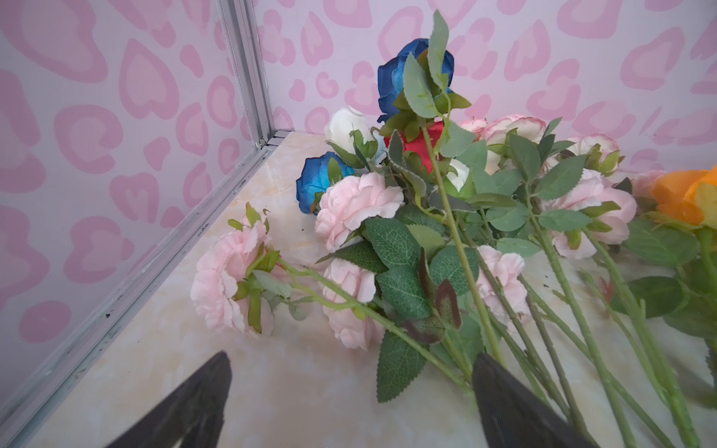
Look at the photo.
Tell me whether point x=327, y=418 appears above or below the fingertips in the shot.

below

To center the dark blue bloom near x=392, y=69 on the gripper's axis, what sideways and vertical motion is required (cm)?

right 3.9 centimetres / up 10.2 centimetres

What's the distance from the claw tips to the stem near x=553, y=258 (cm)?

20.5 centimetres

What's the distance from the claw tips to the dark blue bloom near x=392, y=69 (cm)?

20.8 centimetres

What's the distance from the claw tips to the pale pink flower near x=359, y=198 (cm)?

11.0 centimetres

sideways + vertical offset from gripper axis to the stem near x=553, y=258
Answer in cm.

right 17.1 centimetres / down 2.9 centimetres

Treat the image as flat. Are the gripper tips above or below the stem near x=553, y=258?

below

